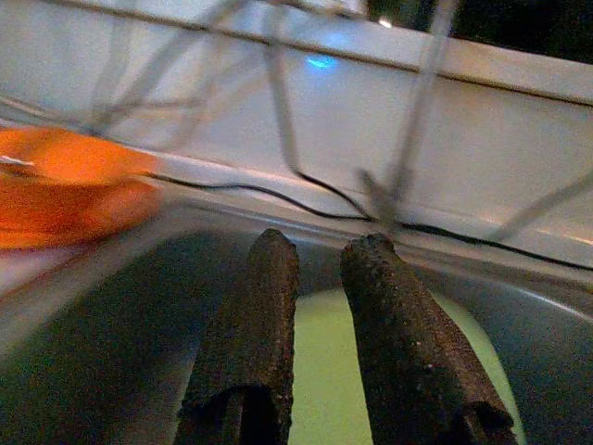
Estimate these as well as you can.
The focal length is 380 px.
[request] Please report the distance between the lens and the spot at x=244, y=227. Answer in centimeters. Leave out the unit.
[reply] 41.0
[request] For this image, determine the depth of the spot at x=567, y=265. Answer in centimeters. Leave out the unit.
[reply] 47.5
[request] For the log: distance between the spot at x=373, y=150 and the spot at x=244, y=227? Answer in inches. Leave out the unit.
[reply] 7.2
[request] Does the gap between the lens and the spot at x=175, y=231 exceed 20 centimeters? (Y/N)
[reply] Y
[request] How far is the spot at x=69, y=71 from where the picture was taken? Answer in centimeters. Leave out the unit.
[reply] 46.1
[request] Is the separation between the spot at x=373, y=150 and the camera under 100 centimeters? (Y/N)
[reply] Y
